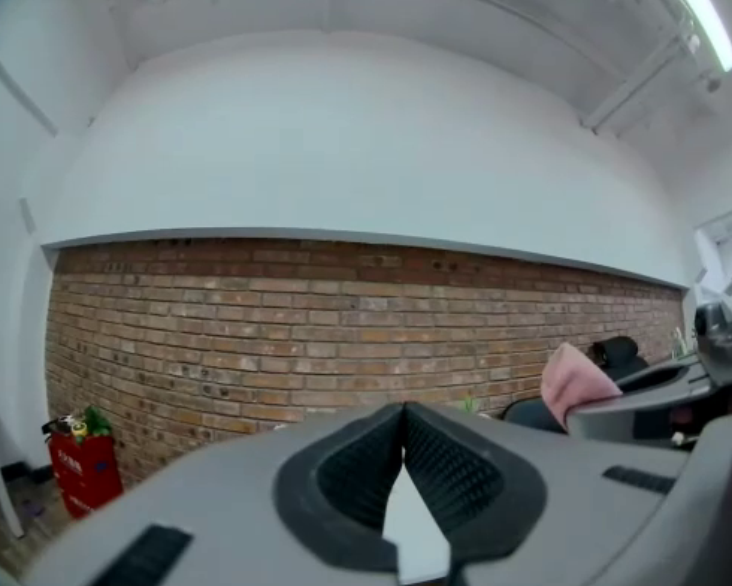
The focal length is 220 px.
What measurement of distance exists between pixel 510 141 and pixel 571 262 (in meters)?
0.735

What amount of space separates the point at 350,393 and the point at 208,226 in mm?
783

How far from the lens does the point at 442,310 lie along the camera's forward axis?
2.809 feet

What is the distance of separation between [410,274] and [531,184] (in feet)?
2.590

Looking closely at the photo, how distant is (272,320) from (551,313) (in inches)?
49.59

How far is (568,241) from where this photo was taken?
0.819 m

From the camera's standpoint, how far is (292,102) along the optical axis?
0.870m

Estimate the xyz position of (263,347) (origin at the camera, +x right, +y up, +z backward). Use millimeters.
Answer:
(-376, -197, -793)

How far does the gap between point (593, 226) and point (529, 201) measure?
528 mm

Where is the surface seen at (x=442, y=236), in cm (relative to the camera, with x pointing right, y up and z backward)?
(27.5, 20.5, -76.6)

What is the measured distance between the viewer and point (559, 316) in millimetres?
881

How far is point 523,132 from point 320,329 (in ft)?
5.077

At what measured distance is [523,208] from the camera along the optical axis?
2.727 feet

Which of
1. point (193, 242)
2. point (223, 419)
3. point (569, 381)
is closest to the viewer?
point (569, 381)

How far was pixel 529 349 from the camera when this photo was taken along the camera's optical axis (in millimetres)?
839

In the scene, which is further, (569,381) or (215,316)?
(215,316)

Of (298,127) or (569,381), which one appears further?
(298,127)

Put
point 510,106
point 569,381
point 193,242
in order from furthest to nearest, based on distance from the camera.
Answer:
point 510,106, point 193,242, point 569,381

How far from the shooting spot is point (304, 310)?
82.9cm

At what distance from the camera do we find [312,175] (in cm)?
78.6

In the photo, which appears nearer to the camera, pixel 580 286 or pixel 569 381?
pixel 569 381

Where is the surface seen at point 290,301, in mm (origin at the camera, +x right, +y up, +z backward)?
(-282, -30, -834)

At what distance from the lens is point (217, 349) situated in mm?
781
